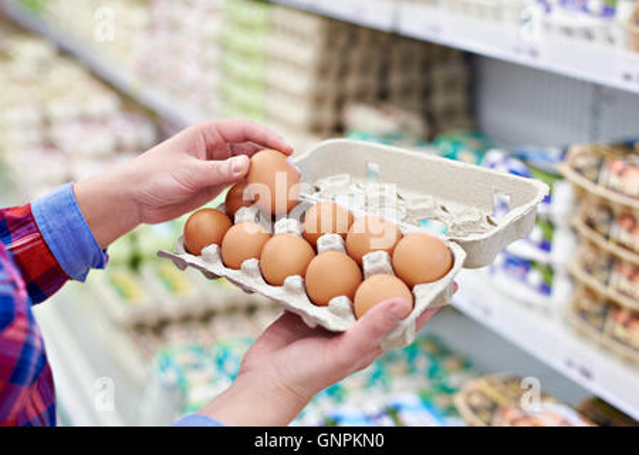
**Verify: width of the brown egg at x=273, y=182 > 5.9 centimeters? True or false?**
False.

